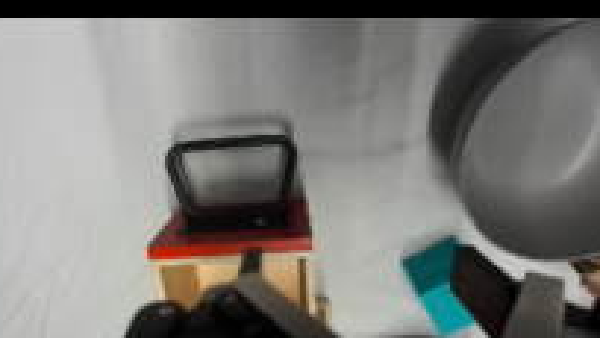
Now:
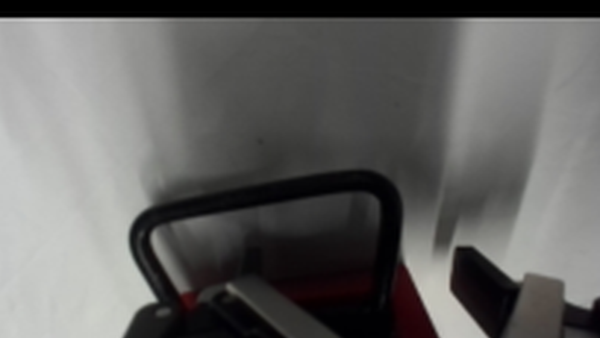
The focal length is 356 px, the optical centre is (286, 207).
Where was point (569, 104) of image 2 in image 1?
[359, 141]
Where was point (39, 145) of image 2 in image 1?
[112, 149]
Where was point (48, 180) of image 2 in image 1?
[113, 167]
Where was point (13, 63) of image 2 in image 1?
[107, 111]
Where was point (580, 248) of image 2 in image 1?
[382, 214]
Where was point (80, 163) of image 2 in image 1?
[131, 159]
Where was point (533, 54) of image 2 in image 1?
[339, 119]
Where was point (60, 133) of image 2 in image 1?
[123, 144]
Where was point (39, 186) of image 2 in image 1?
[108, 170]
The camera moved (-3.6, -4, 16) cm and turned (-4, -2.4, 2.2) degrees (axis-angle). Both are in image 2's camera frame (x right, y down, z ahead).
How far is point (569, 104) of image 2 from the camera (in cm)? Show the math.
Same point in image 1: (359, 141)
Lens distortion: small
Corrected for the turn = (359, 141) rotated by (4, 2.4, -2.2) degrees = (373, 111)
Shift in x = 373 − 569 = -196 px
Pixels from centre = 373 − 286 = 87 px
Depth = (focal length × move right − pixels from centre × move ahead) ÷ shift = (356 × (-3.6) − 87 × 16) ÷ (-196) = (-1281.6 − 1392) ÷ (-196) = -2673.6 ÷ (-196) = 13.6 cm
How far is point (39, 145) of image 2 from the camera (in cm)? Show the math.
Same point in image 1: (112, 149)
Lens distortion: small
Corrected for the turn = (112, 149) rotated by (4, 2.4, -2.2) degrees = (125, 131)
Shift in x = 125 − 39 = 86 px
Pixels from centre = 125 − 286 = -161 px
Depth = (focal length × move right − pixels from centre × move ahead) ÷ shift = (356 × (-3.6) − (-161) × 16) ÷ 86 = (-1281.6 − (-2576)) ÷ 86 = 1294.4 ÷ 86 = 15.1 cm
